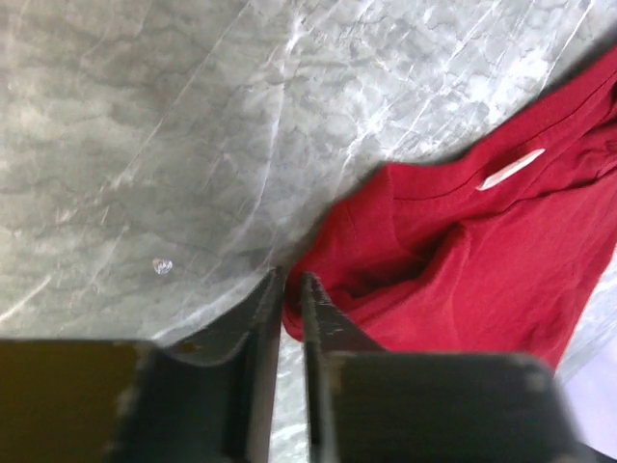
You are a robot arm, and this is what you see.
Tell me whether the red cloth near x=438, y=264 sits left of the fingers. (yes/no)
no
